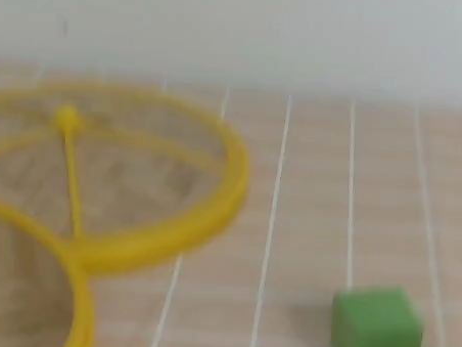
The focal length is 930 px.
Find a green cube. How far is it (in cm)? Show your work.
Position in the image: (375, 317)
Opposite edges: (331, 334), (422, 334)
Size in the image = 422 - 331 = 91 px
Real size ≈ 4.5 cm
Distance = focal length · real size / size in the image = 930 · 4.5 / 91 = 46.0 cm
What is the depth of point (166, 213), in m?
0.52
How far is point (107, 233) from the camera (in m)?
0.50
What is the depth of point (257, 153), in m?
0.62
